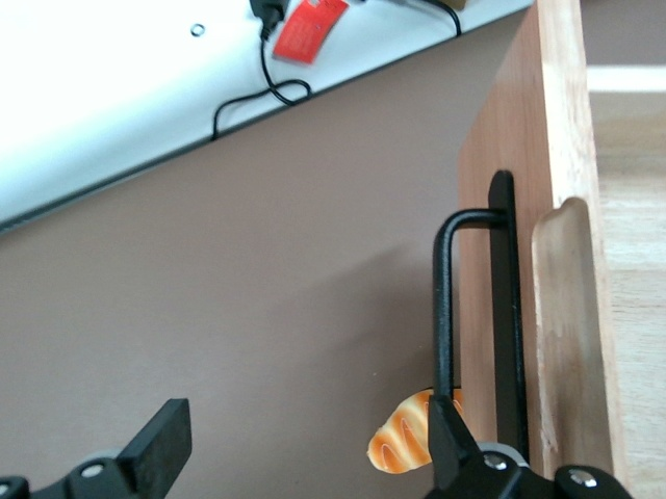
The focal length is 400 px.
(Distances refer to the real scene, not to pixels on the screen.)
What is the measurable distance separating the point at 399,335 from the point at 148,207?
1.082 ft

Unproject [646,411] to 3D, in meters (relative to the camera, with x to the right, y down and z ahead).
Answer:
(0.170, 0.085, 0.220)

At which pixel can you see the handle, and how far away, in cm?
(444, 312), 18.2 cm

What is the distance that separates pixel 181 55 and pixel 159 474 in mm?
534

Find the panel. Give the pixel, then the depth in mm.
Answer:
(519, 156), 176 mm

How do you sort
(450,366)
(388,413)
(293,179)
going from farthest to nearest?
(293,179) → (388,413) → (450,366)

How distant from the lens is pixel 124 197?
1.596 ft

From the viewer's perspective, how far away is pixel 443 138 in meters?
0.48

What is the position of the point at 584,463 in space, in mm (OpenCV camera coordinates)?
(85, 72, 138)

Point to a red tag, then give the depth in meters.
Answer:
[308, 27], 0.513 meters

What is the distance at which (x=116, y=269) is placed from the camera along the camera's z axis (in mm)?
466

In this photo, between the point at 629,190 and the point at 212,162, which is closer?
the point at 629,190

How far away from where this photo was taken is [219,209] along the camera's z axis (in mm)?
476

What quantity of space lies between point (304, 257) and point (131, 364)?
22.3 centimetres

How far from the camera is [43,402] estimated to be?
435 mm

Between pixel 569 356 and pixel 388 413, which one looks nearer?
pixel 569 356

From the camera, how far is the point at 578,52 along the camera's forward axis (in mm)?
156

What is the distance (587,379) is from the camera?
0.458 ft

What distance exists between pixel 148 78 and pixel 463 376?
512mm

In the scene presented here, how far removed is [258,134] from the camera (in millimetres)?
496
